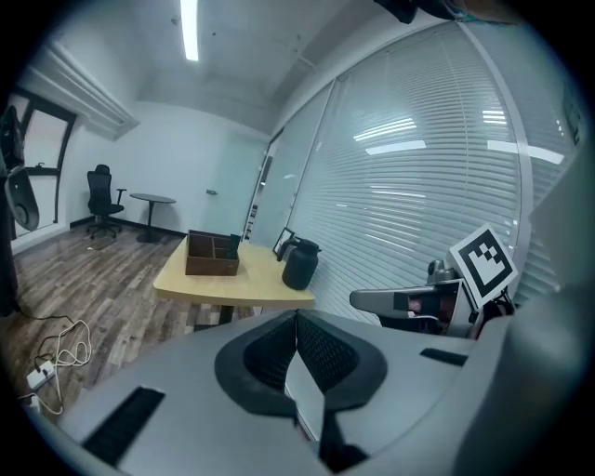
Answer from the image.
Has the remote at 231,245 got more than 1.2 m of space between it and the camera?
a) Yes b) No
b)
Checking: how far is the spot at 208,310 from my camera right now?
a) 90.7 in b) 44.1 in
b)
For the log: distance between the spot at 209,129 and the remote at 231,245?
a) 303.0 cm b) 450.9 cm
a)
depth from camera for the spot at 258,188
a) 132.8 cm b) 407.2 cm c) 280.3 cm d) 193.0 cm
c)
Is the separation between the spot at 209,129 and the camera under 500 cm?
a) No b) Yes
b)
